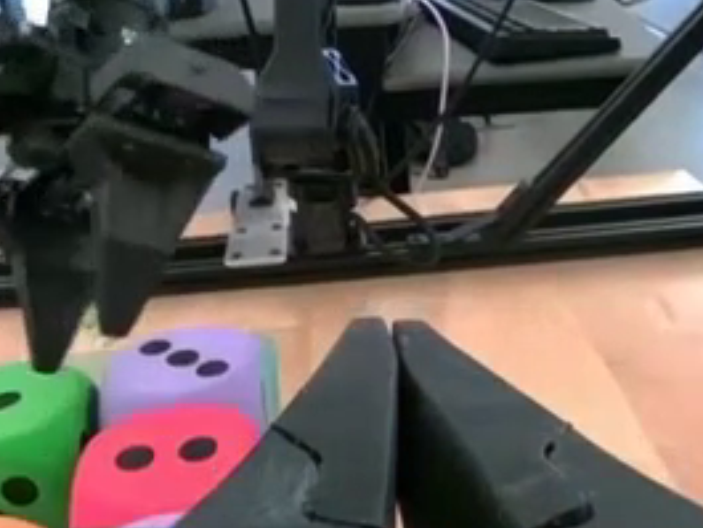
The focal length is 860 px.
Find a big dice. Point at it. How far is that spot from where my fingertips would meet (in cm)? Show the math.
Where the fingertips would meet: pixel (389, 350), depth ≈ 11.0 cm
Big dice: pixel (200, 364), depth ≈ 43.6 cm
Forward = object depth − fingertip depth = 43.6 − 11.0 = 32.6 cm
Right of the fingertips ≈ -6.5 cm
Down from the fingertips ≈ 6.4 cm
Total distance = √(forward² + right² + down²) = √(32.6² + (-6.5)² + 6.4²) = 33.9 cm
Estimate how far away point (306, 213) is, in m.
0.709
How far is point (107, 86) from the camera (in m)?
0.311
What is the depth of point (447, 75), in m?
1.046
